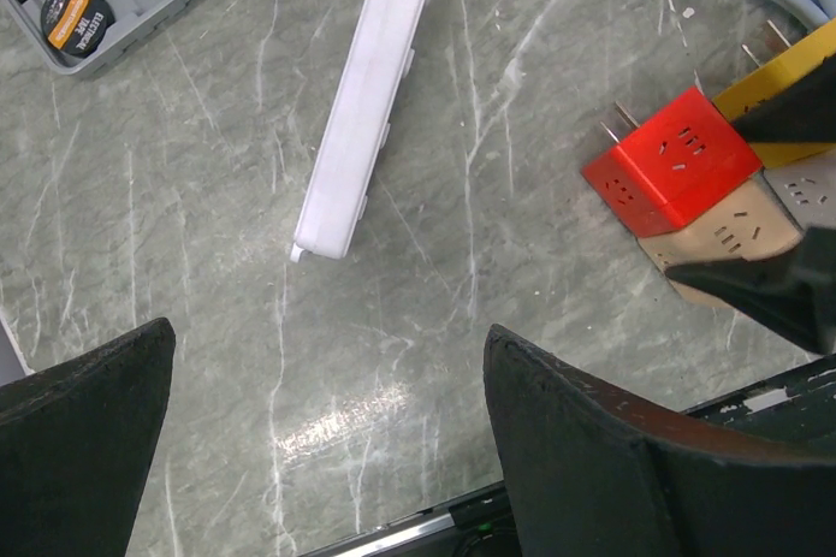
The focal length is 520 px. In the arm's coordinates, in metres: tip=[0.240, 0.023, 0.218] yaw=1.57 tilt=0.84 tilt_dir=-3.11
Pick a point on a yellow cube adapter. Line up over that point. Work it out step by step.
Yellow cube adapter: at (792, 63)
Going straight down, the gripper lands at: (350, 282)
Offset right in the picture: about 0.246 m
Offset up in the picture: about 0.130 m
Picture right, in the arm's axes = (cos(yaw), sin(yaw)) = (cos(1.57), sin(1.57)) = (0.001, 1.000)
Picture up, in the arm's axes = (-sin(yaw), cos(yaw)) = (-1.000, 0.001)
Move = offset right * picture right + offset up * picture up = 0.246 * (0.001, 1.000) + 0.130 * (-1.000, 0.001) = (-0.130, 0.246) m
New position = tip + move = (0.240, 0.023) + (-0.130, 0.246) = (0.110, 0.269) m
Distance to move = sqrt((-0.130)^2 + 0.246^2) = 0.278 m
Lined up already (within 0.02 m)? 0.278 >= 0.02, so no
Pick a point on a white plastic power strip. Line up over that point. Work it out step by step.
White plastic power strip: at (381, 54)
Going straight down, the gripper lands at: (350, 282)
Offset right in the picture: about 0.018 m
Offset up in the picture: about 0.124 m
Picture right, in the arm's axes = (cos(yaw), sin(yaw)) = (cos(1.57), sin(1.57)) = (0.001, 1.000)
Picture up, in the arm's axes = (-sin(yaw), cos(yaw)) = (-1.000, 0.001)
Move = offset right * picture right + offset up * picture up = 0.018 * (0.001, 1.000) + 0.124 * (-1.000, 0.001) = (-0.124, 0.018) m
New position = tip + move = (0.240, 0.023) + (-0.124, 0.018) = (0.116, 0.041) m
Distance to move = sqrt((-0.124)^2 + 0.018^2) = 0.125 m
Lined up already (within 0.02 m)? 0.125 >= 0.02, so no
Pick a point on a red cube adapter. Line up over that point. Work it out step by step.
Red cube adapter: at (682, 160)
Going straight down, the gripper lands at: (350, 282)
Offset right in the picture: about 0.186 m
Offset up in the picture: about 0.075 m
Picture right, in the arm's axes = (cos(yaw), sin(yaw)) = (cos(1.57), sin(1.57)) = (0.001, 1.000)
Picture up, in the arm's axes = (-sin(yaw), cos(yaw)) = (-1.000, 0.001)
Move = offset right * picture right + offset up * picture up = 0.186 * (0.001, 1.000) + 0.075 * (-1.000, 0.001) = (-0.075, 0.186) m
New position = tip + move = (0.240, 0.023) + (-0.075, 0.186) = (0.165, 0.209) m
Distance to move = sqrt((-0.075)^2 + 0.186^2) = 0.201 m
Lined up already (within 0.02 m)? 0.201 >= 0.02, so no
